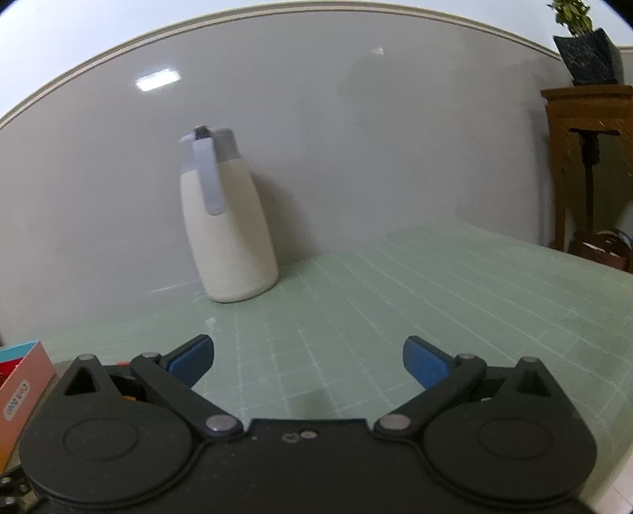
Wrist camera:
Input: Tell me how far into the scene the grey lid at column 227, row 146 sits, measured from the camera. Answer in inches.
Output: 15.5 in
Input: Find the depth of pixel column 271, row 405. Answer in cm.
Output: 22.4 cm
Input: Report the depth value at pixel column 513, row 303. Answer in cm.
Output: 26.5 cm
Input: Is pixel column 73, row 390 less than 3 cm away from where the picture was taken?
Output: no
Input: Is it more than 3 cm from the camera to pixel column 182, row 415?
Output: yes
